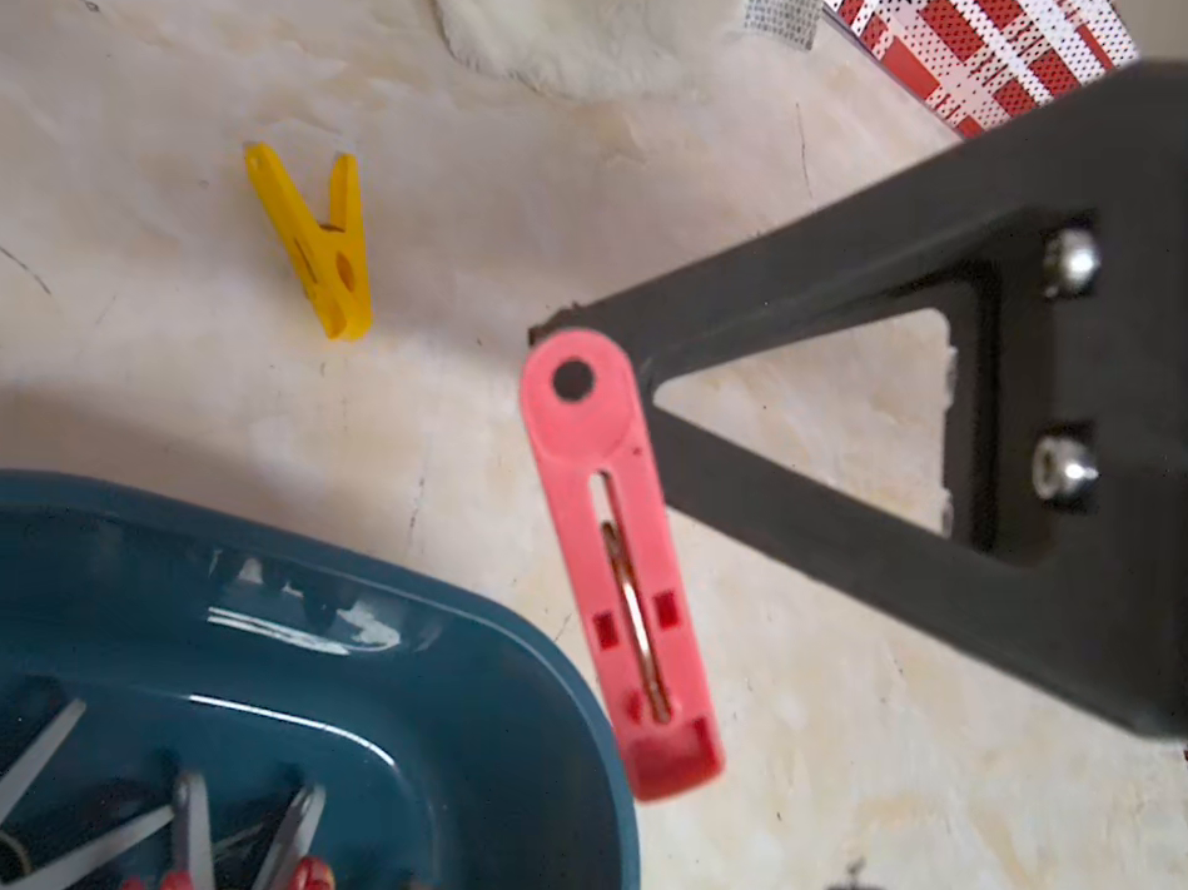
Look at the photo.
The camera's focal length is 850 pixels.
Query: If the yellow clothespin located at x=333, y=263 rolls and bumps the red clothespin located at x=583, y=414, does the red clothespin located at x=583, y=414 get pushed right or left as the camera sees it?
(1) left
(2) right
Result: 2
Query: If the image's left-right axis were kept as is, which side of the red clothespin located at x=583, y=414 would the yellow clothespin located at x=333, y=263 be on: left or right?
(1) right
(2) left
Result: 2
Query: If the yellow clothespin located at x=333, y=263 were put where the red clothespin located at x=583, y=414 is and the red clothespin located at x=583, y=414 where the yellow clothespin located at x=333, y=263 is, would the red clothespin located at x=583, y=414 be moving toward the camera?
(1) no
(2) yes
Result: 1
